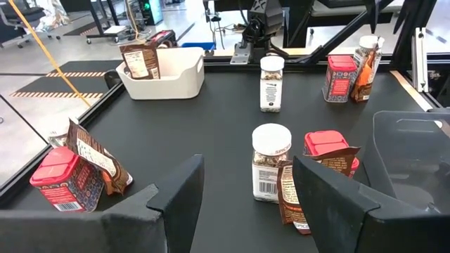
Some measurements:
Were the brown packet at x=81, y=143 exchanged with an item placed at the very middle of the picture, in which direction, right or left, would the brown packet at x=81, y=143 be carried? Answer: right
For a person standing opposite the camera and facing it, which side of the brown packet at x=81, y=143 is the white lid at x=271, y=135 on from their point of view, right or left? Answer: left
